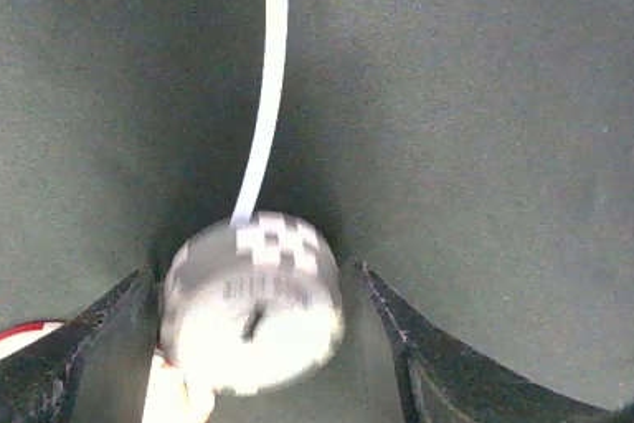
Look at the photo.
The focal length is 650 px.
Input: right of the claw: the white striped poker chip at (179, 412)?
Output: No
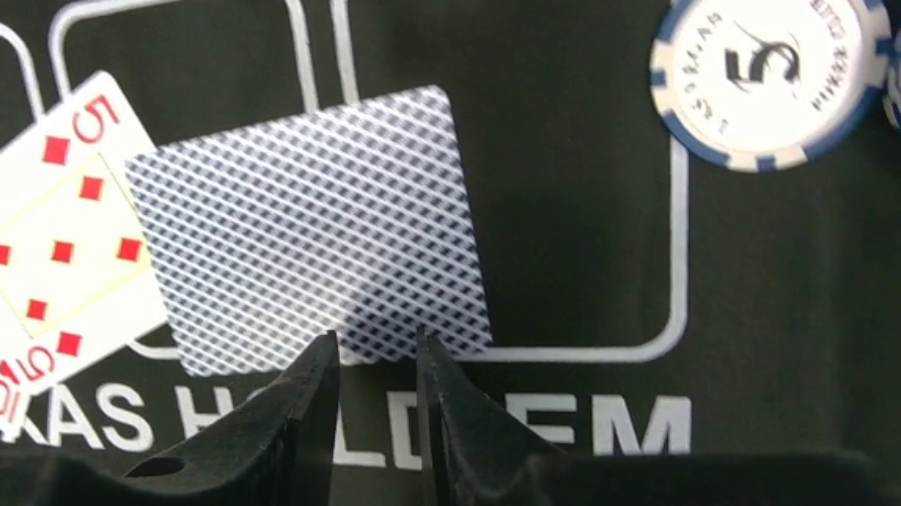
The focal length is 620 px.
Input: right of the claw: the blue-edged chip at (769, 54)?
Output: Yes
